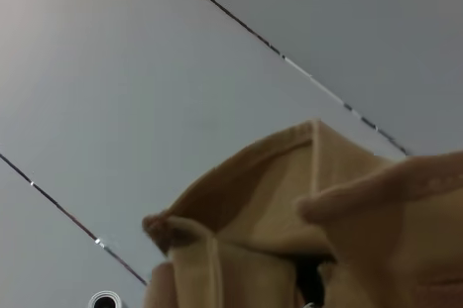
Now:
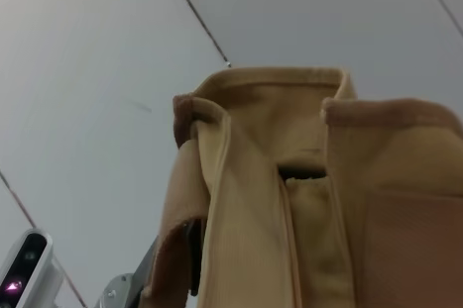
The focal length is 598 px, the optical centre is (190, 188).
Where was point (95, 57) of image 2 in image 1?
[150, 97]
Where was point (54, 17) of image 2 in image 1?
[99, 73]
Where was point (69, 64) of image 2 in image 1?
[128, 113]
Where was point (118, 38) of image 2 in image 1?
[165, 69]
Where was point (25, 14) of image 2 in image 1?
[72, 80]
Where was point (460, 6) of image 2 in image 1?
out of view
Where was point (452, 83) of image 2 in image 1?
out of view
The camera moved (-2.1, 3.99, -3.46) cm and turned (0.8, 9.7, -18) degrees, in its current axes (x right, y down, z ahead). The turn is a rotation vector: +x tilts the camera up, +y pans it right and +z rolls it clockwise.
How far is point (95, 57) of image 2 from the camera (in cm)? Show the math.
Match in image 1: (150, 97)
Lens distortion: small
With the camera's turn undone = (150, 97) rotated by (-0.8, -9.7, 18) degrees = (78, 79)
Parallax in y = 79 − 57 = 22 px
Pixels from centre = 79 − 188 = -109 px
Depth = (focal length × move down − pixels from centre × move ahead) / parallax = (598 × 3.99 − (-109) × (-3.46)) / 22 = (2386.02 − 377.14) / 22 = 2008.88 / 22 = 91.3 cm
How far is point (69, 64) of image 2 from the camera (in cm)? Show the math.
Match in image 1: (128, 113)
Lens distortion: small
With the camera's turn undone = (128, 113) rotated by (-0.8, -9.7, 18) degrees = (51, 87)
Parallax in y = 87 − 64 = 23 px
Pixels from centre = 87 − 188 = -101 px
Depth = (focal length × move down − pixels from centre × move ahead) / parallax = (598 × 3.99 − (-101) × (-3.46)) / 23 = (2386.02 − 349.46) / 23 = 2036.56 / 23 = 88.5 cm
